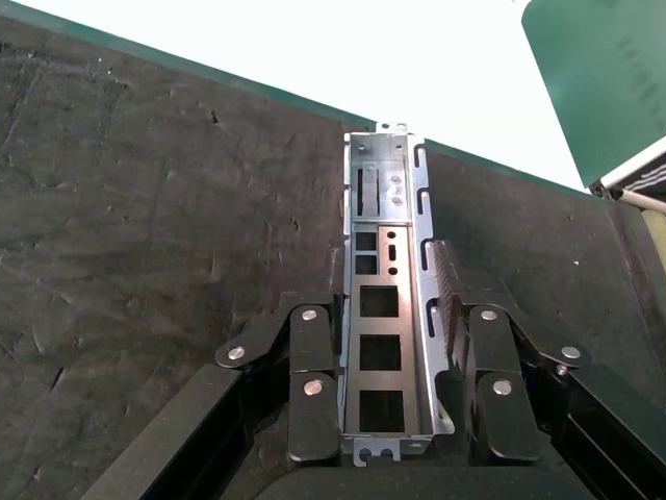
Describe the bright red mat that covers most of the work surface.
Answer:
The mat is not red; it is a dark grey or black, scuffed surface.
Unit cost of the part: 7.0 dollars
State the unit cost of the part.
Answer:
The unit cost of the part is 7.0 dollars.
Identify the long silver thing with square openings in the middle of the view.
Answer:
A metal bracket or chassis part
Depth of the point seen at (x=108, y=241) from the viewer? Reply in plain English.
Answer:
Roughly 15.6 cm.
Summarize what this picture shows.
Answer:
A black two-fingered gripper is positioned around a long, narrow metal bracket with rectangular cutouts, above a dark, worn mat.
